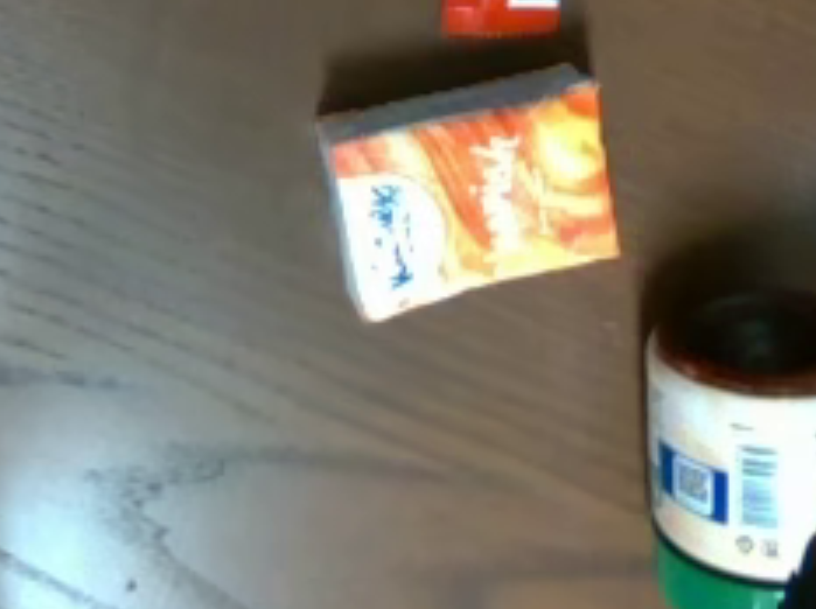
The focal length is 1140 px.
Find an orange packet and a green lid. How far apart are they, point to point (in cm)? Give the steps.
Orange packet: at (467, 169), depth ≈ 29.3 cm
Green lid: at (723, 607), depth ≈ 32.1 cm
Difference across the image ≈ 14.5 cm
Depth difference = 32.1 - 29.3 = 2.8 cm
Distance = √(difference across the image² + depth difference²) = √(14.5² + 2.8²) = 14.8 cm
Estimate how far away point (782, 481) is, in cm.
29.7
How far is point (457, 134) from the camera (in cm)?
29.1
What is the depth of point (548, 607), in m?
0.375
